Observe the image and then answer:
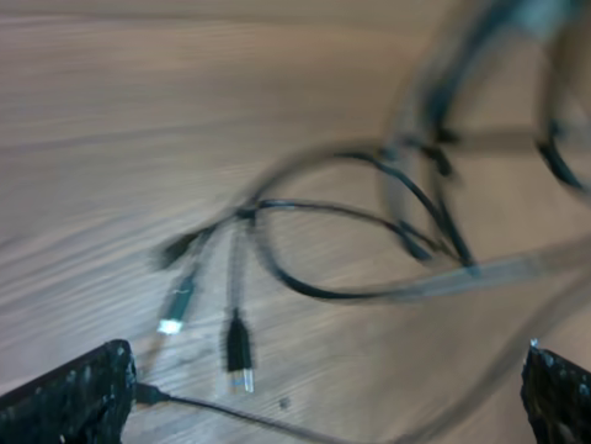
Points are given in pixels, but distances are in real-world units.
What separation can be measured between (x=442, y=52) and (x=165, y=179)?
0.54 m

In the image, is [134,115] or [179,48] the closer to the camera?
[134,115]

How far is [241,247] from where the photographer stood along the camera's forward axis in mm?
422

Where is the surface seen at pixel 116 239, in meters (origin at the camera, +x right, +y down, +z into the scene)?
(-0.165, 0.017, 0.389)

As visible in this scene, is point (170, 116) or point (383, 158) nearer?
point (170, 116)

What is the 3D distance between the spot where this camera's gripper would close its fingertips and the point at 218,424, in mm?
299

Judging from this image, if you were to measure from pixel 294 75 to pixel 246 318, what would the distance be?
333mm

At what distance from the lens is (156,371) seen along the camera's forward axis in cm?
35.3

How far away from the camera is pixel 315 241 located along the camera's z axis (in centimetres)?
45.3

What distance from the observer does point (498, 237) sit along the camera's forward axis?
1.785 feet

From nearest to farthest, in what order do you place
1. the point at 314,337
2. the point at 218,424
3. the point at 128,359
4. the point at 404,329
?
the point at 128,359 < the point at 218,424 < the point at 314,337 < the point at 404,329

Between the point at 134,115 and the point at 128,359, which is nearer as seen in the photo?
the point at 128,359

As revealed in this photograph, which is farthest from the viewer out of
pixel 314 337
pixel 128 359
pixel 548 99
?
pixel 548 99

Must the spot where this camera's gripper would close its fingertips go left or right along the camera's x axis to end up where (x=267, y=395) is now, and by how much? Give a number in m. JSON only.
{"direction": "left", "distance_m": 0.033}

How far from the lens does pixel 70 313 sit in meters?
0.35

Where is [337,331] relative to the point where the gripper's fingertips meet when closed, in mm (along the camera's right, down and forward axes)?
(37, 80, 322)

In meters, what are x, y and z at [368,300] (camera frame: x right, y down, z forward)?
(0.082, 0.087, 0.441)

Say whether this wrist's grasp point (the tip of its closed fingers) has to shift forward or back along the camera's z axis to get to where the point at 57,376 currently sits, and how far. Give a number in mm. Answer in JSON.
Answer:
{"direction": "back", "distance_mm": 19}

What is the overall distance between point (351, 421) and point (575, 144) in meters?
0.67

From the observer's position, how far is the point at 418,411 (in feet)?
1.33

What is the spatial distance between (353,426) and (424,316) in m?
0.15

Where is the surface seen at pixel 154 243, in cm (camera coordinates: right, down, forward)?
(-13.4, 2.1, 39.8)

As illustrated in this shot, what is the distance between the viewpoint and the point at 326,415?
37.8 cm

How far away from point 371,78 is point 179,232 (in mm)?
372

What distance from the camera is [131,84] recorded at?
46.3 cm

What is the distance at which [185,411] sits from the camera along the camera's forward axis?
347 millimetres

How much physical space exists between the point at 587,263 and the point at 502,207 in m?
0.17
